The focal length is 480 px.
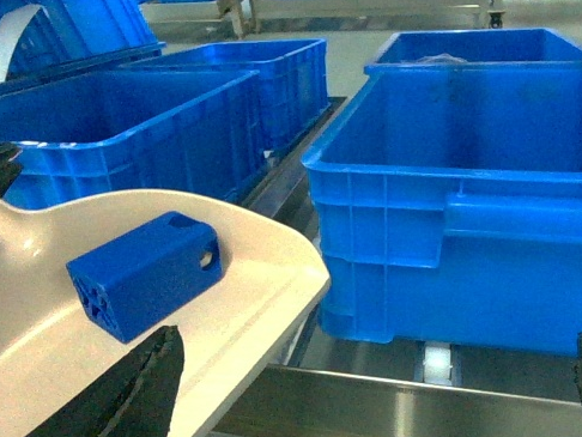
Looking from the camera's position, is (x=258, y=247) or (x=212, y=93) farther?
(x=212, y=93)

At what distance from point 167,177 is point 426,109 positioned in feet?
1.294

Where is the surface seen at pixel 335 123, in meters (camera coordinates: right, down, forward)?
(0.043, -0.091, 0.459)

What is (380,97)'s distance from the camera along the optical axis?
684 mm

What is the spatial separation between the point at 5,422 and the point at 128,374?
0.739 feet

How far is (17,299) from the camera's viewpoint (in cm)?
30.6

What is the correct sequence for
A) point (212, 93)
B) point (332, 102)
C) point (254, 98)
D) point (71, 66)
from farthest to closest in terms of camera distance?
point (332, 102)
point (71, 66)
point (254, 98)
point (212, 93)

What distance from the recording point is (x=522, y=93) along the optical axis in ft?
2.178

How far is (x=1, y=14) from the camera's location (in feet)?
3.085

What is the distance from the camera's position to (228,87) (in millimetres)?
692

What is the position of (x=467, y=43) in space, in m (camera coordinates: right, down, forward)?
(0.379, -0.376, 1.010)

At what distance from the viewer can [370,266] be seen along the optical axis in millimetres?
374

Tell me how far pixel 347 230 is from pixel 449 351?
142mm

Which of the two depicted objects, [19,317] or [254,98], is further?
[254,98]

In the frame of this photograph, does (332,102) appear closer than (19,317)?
No

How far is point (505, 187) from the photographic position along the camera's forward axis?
314mm

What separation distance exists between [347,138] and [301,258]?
180 millimetres

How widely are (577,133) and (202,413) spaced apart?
0.658 metres

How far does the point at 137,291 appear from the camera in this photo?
0.949ft

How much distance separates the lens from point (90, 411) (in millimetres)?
76

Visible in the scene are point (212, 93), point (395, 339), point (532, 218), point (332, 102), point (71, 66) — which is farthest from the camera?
point (332, 102)

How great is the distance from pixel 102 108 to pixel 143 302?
0.688m

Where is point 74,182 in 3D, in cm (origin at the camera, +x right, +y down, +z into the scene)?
(-20.1, -3.3, 46.3)
